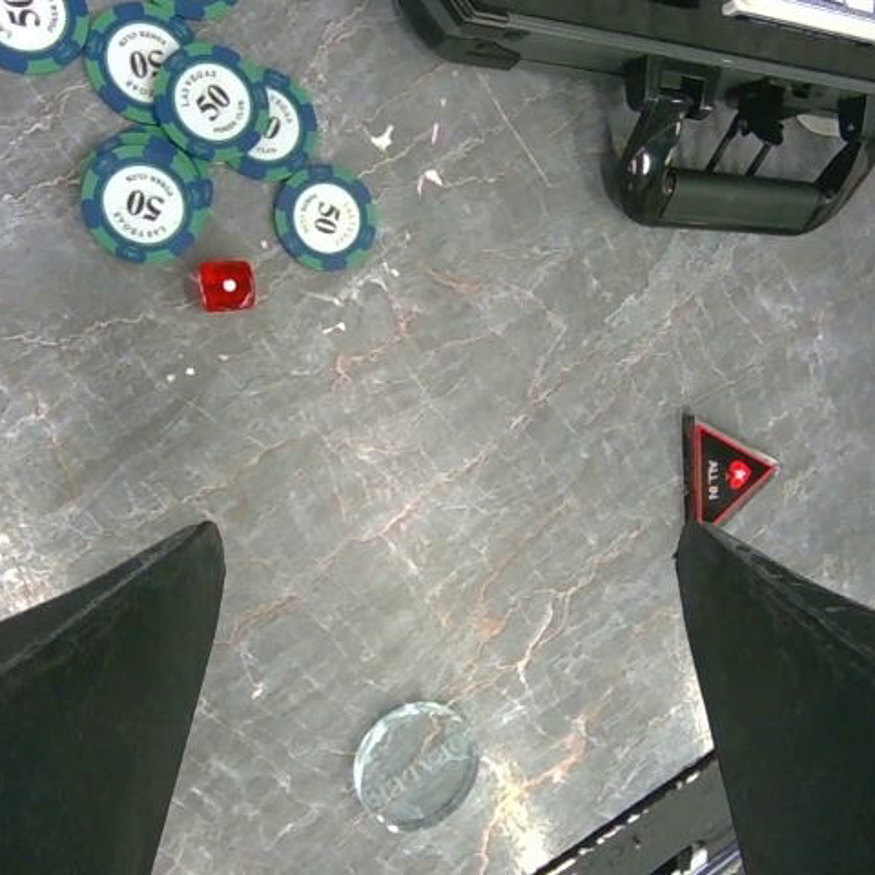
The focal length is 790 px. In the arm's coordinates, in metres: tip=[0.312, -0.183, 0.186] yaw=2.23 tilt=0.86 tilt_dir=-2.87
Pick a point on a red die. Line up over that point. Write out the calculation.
Red die: pixel (228, 292)
Going straight down, the gripper lands at: (272, 443)
Offset right in the image ~ -0.017 m
Offset up in the image ~ 0.057 m
Image right, in the arm's axes = (cos(yaw), sin(yaw)) = (cos(2.23), sin(2.23)) = (-0.612, 0.790)
Image up, in the arm's axes = (-sin(yaw), cos(yaw)) = (-0.790, -0.612)
Move = offset right * image right + offset up * image up = -0.017 * (-0.612, 0.790) + 0.057 * (-0.790, -0.612) = (-0.035, -0.048) m
Target = tip + move = (0.312, -0.183) + (-0.035, -0.048) = (0.277, -0.231) m
Distance to move = sqrt((-0.035)**2 + (-0.048)**2) = 0.059 m
Lined up before the move (within 0.02 m)? 0.059 >= 0.02, so no
